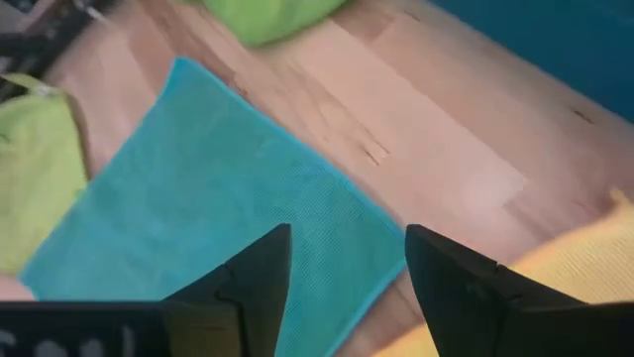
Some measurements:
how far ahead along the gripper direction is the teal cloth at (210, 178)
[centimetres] 16.3
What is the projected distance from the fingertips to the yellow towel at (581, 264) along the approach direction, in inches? 1.5
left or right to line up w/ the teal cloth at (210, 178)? left
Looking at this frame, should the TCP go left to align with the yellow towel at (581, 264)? no
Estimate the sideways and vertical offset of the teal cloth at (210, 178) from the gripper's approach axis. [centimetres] left by 10.4, down by 3.9
